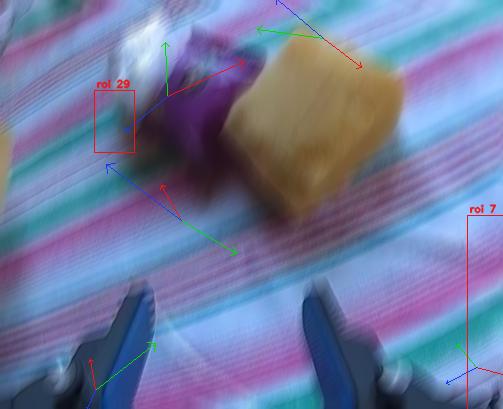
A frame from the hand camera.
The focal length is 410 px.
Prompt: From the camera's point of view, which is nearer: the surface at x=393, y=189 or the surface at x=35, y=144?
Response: the surface at x=393, y=189

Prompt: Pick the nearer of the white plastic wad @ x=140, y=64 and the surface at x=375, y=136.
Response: the surface at x=375, y=136

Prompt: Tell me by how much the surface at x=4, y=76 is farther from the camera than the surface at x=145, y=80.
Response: 8.1 centimetres

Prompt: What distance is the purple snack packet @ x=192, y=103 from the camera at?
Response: 18.1 centimetres

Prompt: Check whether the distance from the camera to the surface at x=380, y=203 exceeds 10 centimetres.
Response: yes

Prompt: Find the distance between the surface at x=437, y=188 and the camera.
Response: 16.4 centimetres

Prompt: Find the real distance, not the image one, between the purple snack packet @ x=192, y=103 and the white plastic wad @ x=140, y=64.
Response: 3.8 centimetres

